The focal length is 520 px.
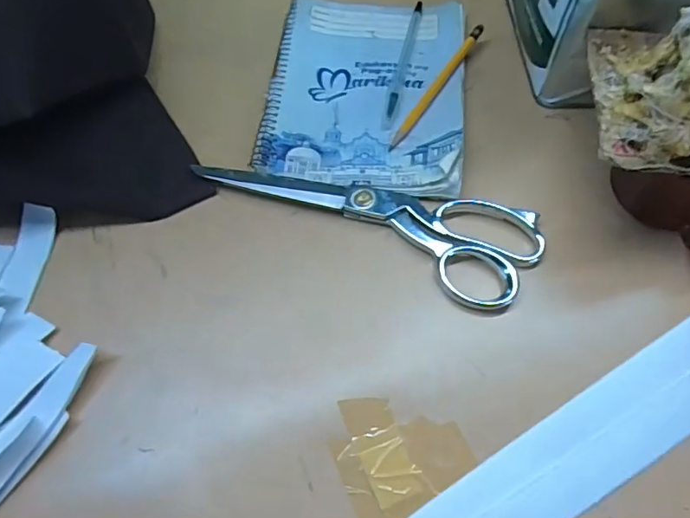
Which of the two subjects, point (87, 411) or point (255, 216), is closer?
point (87, 411)

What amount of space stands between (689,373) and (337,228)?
23.5 cm

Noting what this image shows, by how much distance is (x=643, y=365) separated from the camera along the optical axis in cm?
30.6

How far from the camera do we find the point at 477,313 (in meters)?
0.328

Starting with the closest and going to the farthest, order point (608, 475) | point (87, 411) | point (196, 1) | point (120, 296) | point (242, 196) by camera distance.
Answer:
1. point (608, 475)
2. point (87, 411)
3. point (120, 296)
4. point (242, 196)
5. point (196, 1)

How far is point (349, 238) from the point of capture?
0.363 m

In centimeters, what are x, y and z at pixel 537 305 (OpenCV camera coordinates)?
(12.3, 2.9, 33.1)

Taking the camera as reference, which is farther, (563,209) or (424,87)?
(424,87)

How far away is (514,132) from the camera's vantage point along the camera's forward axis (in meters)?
0.402

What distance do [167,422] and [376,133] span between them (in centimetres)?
24.4

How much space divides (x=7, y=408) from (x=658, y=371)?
0.376 metres

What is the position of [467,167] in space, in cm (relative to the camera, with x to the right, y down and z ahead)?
(9.2, -6.9, 39.1)

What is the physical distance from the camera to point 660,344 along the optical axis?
12.31 inches

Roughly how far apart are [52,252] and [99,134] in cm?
8.7

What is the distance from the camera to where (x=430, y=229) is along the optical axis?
0.347 meters

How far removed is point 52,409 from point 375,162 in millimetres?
258

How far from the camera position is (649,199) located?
351 millimetres

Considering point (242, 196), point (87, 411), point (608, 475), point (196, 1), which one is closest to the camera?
point (608, 475)

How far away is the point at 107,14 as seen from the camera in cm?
33.5

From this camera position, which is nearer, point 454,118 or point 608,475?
point 608,475

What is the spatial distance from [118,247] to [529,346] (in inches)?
10.94

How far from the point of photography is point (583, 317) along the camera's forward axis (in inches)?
12.88

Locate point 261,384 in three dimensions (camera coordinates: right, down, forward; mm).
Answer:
(-50, 76, 319)
